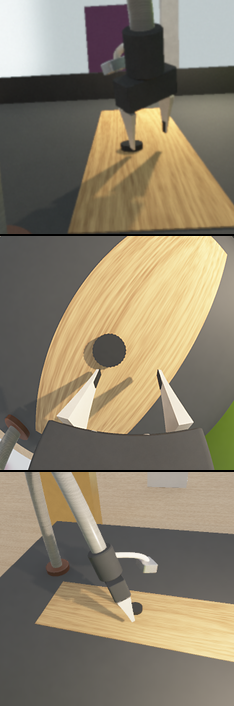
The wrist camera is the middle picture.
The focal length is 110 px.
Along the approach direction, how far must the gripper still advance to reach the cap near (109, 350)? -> 9 mm
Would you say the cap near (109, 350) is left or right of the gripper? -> left
